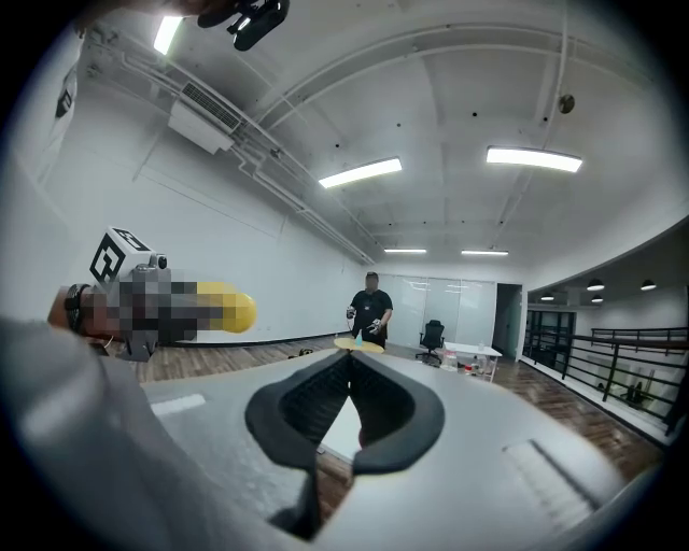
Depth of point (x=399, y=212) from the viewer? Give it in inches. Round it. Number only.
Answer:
163
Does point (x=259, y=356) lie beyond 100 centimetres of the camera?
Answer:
yes
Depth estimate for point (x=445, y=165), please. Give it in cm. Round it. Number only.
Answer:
229
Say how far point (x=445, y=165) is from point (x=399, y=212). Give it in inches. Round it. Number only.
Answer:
75
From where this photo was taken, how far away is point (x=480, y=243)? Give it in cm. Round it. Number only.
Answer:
431
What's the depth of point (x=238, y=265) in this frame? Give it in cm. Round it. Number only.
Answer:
241
